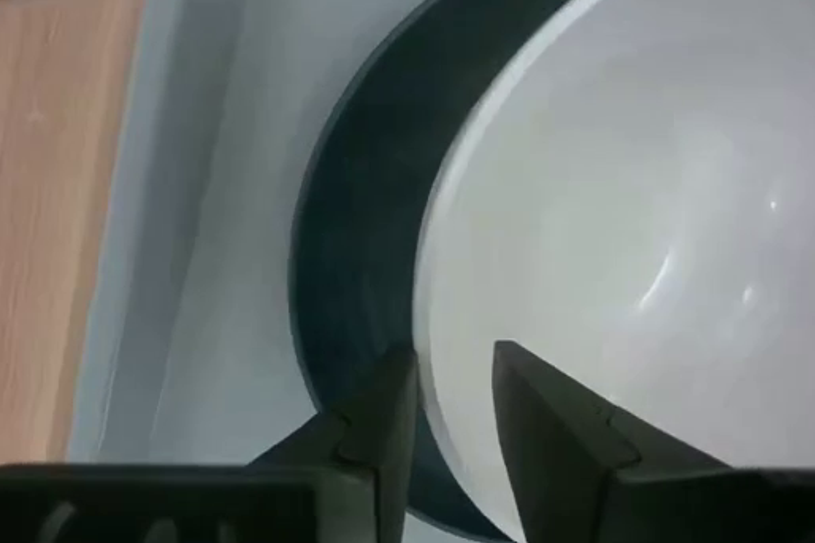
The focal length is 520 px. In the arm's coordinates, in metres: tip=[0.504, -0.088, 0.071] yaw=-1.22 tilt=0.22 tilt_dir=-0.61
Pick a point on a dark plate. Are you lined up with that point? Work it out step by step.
Dark plate: at (333, 289)
Where the gripper would land: (448, 348)
Offset right in the image ~ -0.022 m
Offset up in the image ~ 0.001 m
Image right, in the arm's axes = (cos(yaw), sin(yaw)) = (cos(-1.22), sin(-1.22)) = (0.344, -0.939)
Image up, in the arm's axes = (-sin(yaw), cos(yaw)) = (0.939, 0.344)
Move = offset right * image right + offset up * image up = -0.022 * (0.344, -0.939) + 0.001 * (0.939, 0.344) = (-0.007, 0.021) m
New position = tip + move = (0.504, -0.088) + (-0.007, 0.021) = (0.497, -0.067) m
Distance to move = sqrt((-0.007)**2 + 0.021**2) = 0.022 m
Lined up (within 0.02 m)? 0.022 >= 0.02, so no
